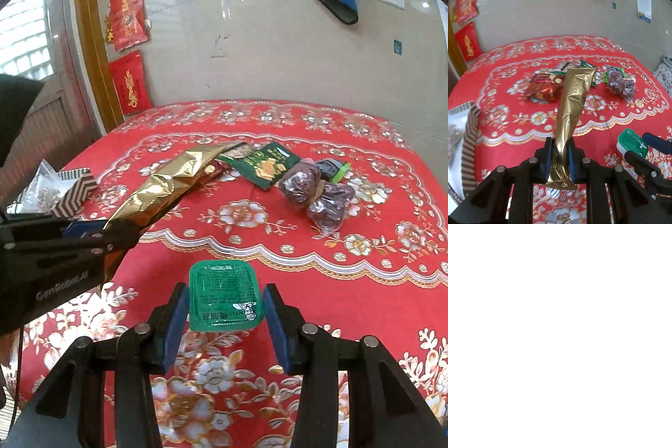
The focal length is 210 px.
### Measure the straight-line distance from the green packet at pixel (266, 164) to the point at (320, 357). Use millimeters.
238

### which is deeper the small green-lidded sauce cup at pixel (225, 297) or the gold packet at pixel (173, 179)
gold packet

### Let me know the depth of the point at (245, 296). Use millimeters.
119

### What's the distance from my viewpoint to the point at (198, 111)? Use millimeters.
533

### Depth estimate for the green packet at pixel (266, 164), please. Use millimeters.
259

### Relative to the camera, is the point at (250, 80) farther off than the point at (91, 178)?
Yes

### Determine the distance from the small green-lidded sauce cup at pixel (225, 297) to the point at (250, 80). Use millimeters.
652

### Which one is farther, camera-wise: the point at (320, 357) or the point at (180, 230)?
point at (180, 230)

